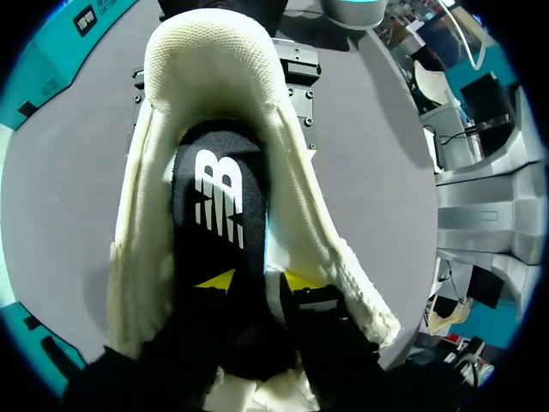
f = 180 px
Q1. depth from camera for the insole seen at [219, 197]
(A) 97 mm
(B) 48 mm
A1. A

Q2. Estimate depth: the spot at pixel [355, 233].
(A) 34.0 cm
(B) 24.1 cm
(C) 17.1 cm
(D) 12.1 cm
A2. C

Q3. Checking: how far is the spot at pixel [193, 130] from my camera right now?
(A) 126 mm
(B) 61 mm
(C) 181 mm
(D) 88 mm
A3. D

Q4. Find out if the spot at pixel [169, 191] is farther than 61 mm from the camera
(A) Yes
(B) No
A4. A

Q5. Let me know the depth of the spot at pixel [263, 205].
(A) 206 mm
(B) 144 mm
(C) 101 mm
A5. C

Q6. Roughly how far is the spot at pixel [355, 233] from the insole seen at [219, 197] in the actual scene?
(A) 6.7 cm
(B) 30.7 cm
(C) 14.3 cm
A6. C

